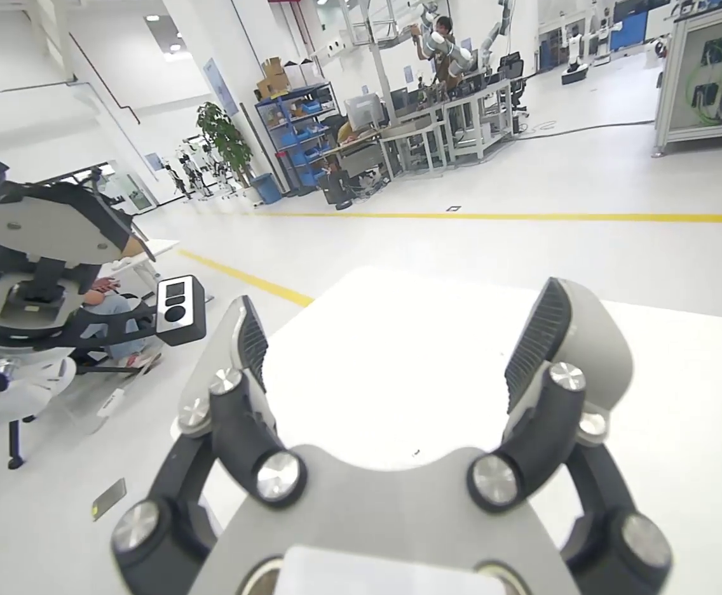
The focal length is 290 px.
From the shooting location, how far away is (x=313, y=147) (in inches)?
187.99

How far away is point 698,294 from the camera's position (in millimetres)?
1119

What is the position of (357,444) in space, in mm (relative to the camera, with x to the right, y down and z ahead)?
(-2, 216, 438)

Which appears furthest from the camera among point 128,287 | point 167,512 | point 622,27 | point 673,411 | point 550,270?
point 622,27

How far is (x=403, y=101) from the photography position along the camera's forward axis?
156.10 inches

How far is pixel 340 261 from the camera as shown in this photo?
8.594 ft

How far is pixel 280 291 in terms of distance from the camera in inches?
98.63

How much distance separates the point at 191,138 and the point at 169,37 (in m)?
1.922

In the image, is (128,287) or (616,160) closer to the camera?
(616,160)

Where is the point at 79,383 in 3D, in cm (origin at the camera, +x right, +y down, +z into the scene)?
(-208.1, 62.8, 240.5)

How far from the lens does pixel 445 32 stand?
116.43 inches

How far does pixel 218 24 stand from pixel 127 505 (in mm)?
5594

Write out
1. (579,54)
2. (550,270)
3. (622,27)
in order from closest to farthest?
(550,270) → (622,27) → (579,54)

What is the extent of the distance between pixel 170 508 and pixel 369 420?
42.2 cm

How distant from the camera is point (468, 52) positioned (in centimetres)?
302.1

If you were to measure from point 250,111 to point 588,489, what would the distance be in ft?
18.925

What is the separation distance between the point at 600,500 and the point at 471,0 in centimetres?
652.0

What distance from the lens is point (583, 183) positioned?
220.1 cm

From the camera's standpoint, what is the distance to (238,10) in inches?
159.97

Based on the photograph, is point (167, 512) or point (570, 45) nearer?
point (167, 512)

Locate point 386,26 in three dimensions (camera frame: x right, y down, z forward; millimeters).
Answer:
(377, -3879, 3749)

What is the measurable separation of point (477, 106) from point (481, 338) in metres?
3.947

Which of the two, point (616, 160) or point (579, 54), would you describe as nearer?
point (616, 160)
